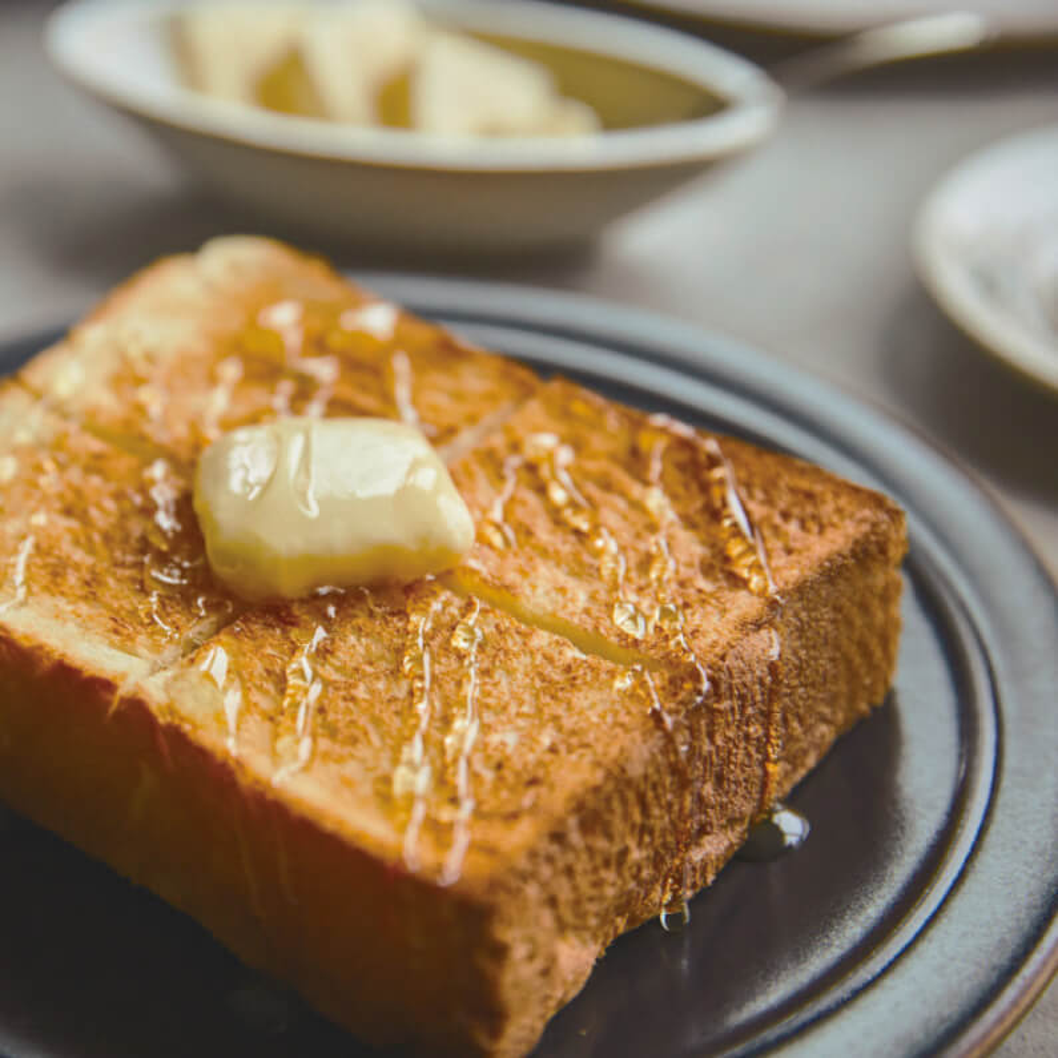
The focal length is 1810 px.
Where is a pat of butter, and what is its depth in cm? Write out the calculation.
Position in the image: (328, 506)
Edge pixels: (194, 506), (466, 509)
Apparent span = sqrt((466 - 194)^2 + (509 - 506)^2) = 272 px
Actual span: about 3.3 cm
Depth = focal length * actual span / apparent span = 1810 * 3.3 / 272 = 22.0 cm
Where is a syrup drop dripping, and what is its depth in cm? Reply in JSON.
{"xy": [775, 835], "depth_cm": 22.6}
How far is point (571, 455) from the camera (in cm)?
25.5
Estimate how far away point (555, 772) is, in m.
0.21
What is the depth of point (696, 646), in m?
0.22
